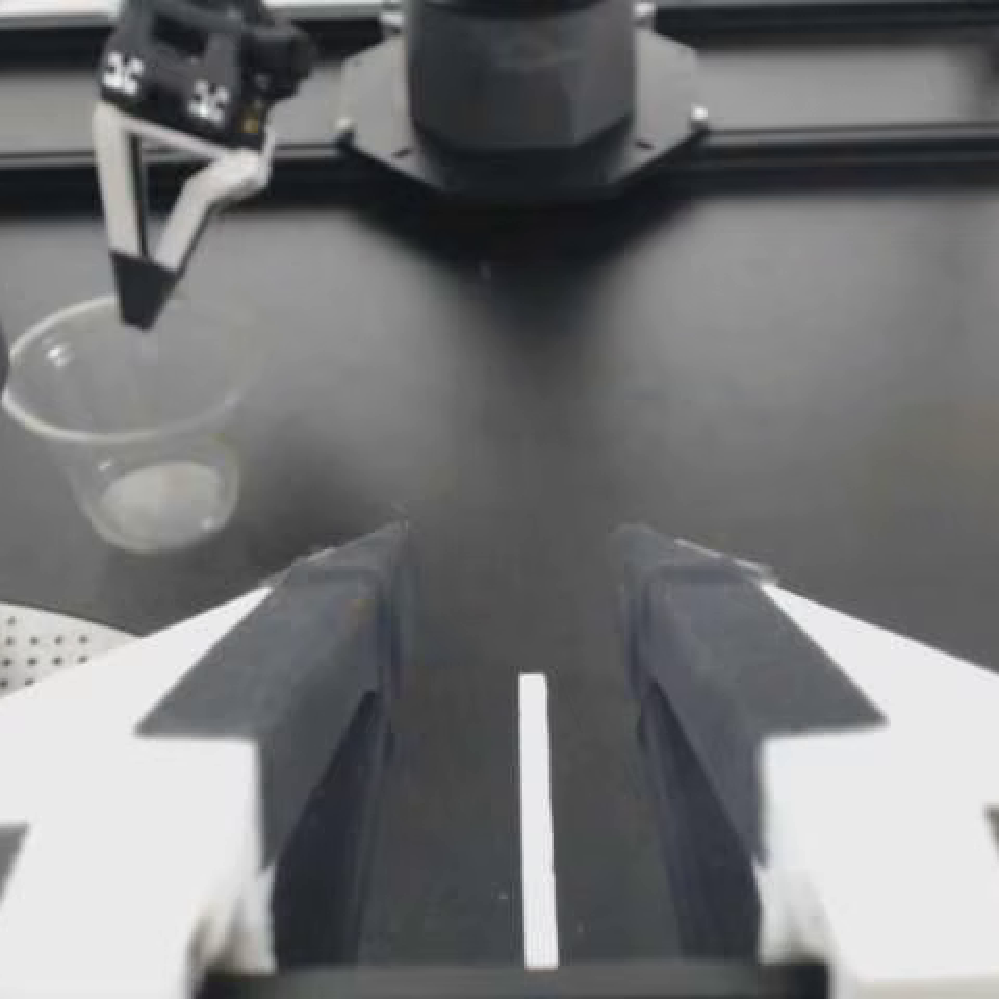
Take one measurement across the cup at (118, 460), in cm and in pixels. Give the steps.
True span: about 8.6 cm
Opposite edges: (109, 542), (134, 329)
Apparent span = sqrt((134 - 109)^2 + (542 - 329)^2) = 214 px
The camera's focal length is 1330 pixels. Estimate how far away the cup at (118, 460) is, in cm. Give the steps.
Depth = focal length * true span / apparent span = 1330 * 8.6 / 214 = 53.4 cm
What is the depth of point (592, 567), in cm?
51.1
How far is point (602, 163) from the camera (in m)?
0.667
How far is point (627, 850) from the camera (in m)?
0.427
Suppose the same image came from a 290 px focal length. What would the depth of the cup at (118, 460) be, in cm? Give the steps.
Depth = focal length * true span / apparent span = 290 * 8.6 / 214 = 11.7 cm
